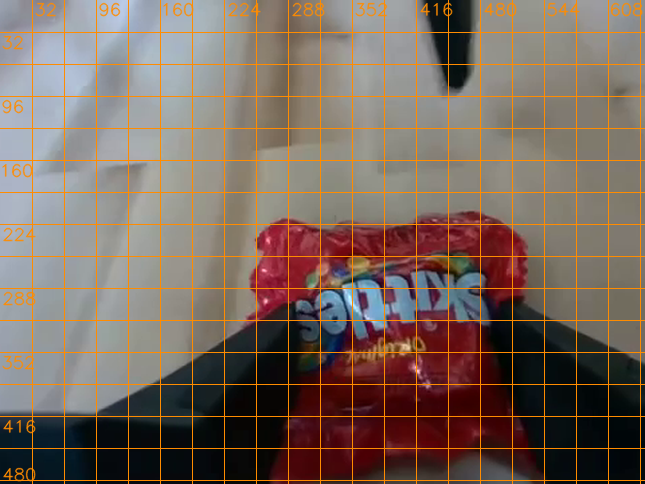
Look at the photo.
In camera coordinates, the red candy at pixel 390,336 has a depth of 99 mm.
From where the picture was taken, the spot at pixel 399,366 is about 96 mm away.
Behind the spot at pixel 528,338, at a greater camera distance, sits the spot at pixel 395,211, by 64 mm.
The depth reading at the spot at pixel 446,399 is 93 mm.
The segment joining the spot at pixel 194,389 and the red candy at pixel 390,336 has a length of 48 mm.
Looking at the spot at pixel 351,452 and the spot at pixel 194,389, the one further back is the spot at pixel 351,452.
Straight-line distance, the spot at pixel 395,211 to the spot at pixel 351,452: 81 mm.
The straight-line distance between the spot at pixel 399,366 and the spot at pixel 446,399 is 12 mm.
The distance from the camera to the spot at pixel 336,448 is 96 mm.
